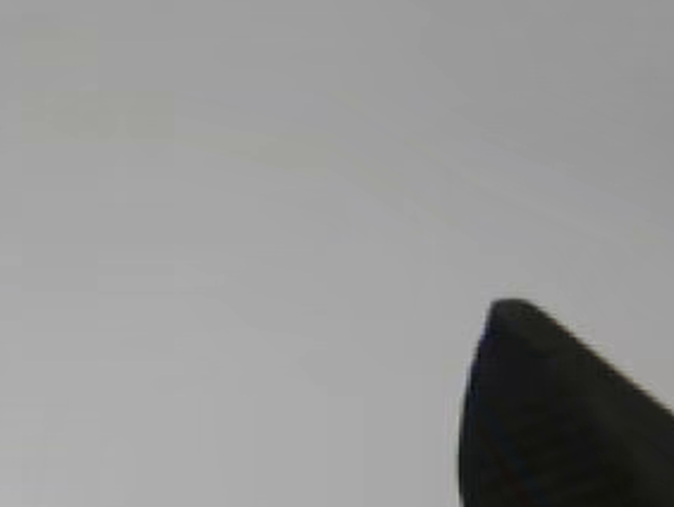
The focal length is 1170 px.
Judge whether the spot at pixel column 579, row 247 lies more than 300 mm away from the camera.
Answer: yes
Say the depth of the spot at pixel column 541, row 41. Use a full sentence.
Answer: Looking through the camera, the spot at pixel column 541, row 41 is about 447 mm away.
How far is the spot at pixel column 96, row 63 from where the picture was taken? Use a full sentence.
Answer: In this image, the depth of the spot at pixel column 96, row 63 is roughly 429 mm.
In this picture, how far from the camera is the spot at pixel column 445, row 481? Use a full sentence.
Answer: The estimated depth of the spot at pixel column 445, row 481 from the camera is 355 mm.
